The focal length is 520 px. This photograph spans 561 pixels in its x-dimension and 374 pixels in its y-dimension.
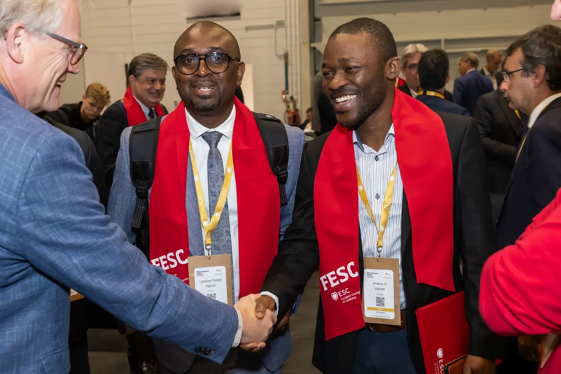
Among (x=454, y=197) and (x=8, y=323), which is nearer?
(x=8, y=323)

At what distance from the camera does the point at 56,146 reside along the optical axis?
1.00m

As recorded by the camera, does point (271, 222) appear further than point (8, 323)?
Yes

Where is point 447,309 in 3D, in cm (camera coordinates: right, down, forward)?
(53, 39, 168)

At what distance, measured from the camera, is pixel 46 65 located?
1.17 meters

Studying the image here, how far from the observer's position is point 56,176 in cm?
100

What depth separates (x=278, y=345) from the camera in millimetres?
1876

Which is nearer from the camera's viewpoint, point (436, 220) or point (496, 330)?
point (496, 330)

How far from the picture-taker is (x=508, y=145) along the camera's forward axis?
3.97 metres

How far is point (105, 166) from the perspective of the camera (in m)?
3.55

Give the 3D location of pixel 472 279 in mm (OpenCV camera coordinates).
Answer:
(596, 288, 1645)

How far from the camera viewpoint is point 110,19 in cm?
973

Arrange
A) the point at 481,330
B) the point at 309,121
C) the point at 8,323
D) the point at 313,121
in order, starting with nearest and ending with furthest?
the point at 8,323
the point at 481,330
the point at 313,121
the point at 309,121

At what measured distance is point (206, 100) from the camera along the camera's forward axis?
1904mm

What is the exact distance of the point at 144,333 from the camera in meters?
1.24

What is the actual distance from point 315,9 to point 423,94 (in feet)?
19.9

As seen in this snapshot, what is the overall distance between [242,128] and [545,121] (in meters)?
1.34

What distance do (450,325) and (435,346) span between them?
3.6 inches

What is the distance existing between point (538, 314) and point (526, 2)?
952 cm

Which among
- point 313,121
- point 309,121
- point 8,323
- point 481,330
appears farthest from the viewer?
point 309,121

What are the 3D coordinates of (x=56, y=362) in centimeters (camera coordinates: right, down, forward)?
(-49, 39, 113)

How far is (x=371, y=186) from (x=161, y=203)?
0.74 metres

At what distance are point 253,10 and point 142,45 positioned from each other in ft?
7.37
